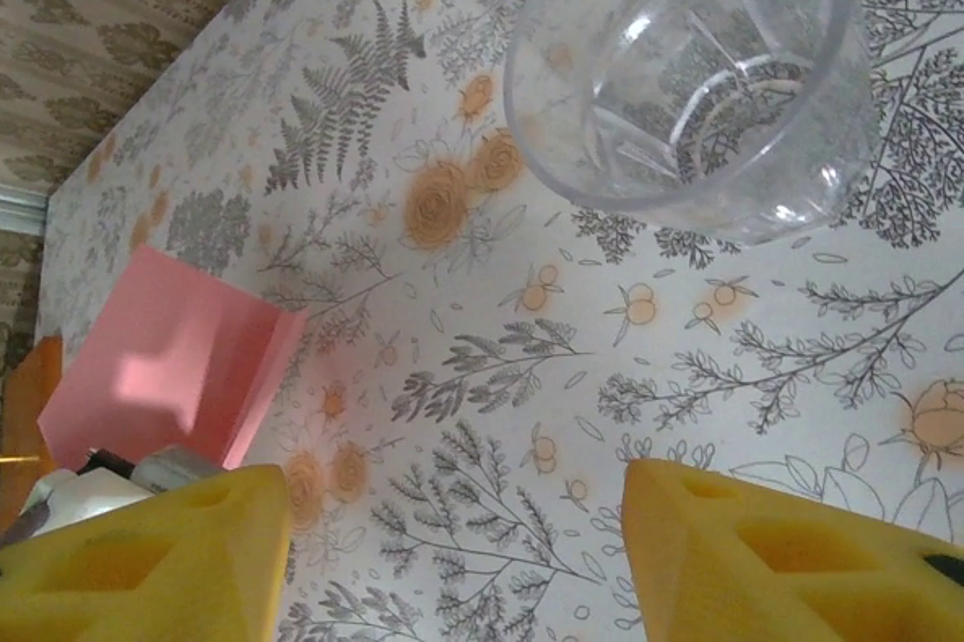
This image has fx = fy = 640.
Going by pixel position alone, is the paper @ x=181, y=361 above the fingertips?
Yes.
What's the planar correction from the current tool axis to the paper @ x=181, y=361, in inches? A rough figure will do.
You'd move 6 in to the left and 5 in down.
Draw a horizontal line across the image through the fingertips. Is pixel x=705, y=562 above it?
No.
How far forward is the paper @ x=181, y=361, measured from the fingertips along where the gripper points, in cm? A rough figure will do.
Estimated 21 cm.
